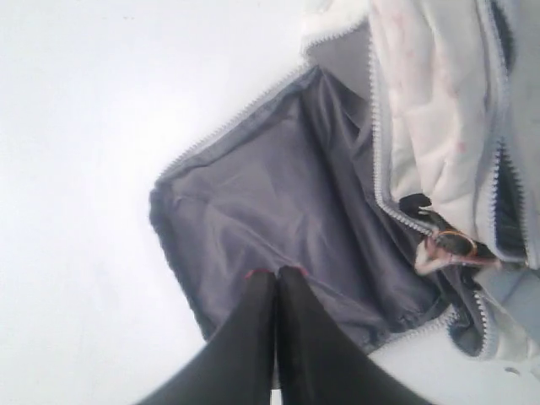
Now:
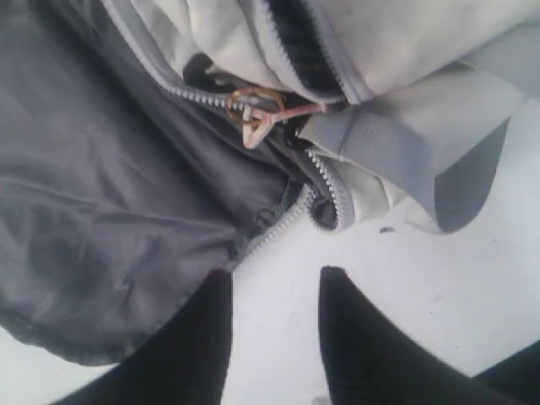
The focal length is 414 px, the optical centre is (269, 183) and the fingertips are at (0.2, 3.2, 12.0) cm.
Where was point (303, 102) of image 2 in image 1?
[489, 254]
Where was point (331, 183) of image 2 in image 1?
[486, 320]
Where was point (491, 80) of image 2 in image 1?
out of view
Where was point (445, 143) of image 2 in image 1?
out of view
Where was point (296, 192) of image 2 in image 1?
[441, 309]
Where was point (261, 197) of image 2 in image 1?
[411, 301]
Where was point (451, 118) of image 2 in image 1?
out of view
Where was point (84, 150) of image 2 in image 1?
[298, 222]
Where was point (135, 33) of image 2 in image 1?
[382, 169]
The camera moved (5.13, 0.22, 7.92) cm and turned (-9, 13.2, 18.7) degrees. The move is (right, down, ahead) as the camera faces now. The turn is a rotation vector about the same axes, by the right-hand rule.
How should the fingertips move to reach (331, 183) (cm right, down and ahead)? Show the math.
In image 1: (486, 320)
Lens distortion: small
Corrected for the turn = (486, 320) rotated by (9, -13.2, -18.7) degrees = (391, 190)
Parallax in x = 391 − 331 = 60 px
Pixels from centre = 391 − 269 = 122 px
Depth = (focal length × move right − pixels from centre × move ahead) ÷ parallax = (414 × 5.13 − 122 × 7.92) ÷ 60 = (2123.82 − 966.24) ÷ 60 = 1157.58 ÷ 60 = 19.3 cm
Right of the camera = (x − centre x) × depth ÷ focal length = (331 − 269) × 19.3 ÷ 414 = 2.9 cm
Down from the camera = (y − centre y) × depth ÷ focal length = (183 − 183) × 19.3 ÷ 414 = 0.0 cm
From the fingertips = (right, down, depth) − fingertips = (2.9, 0.0, 19.3) − (0.2, 3.2, 12.0) = (2.7, -3.2, 7.3) cm
Between the fingers? no
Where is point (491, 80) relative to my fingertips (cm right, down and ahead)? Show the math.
In image 1: out of view, so can't triangulate
Depth by eye ≈ 21.3 cm
Right of the camera ≈ 11.3 cm
Down from the camera ≈ -5.2 cm
From the fingertips = (right, down, depth) − fingertips = (11.3, -5.2, 21.3) − (0.2, 3.2, 12.0) = (11.1, -8.4, 9.3) cm
Between the fingers? no
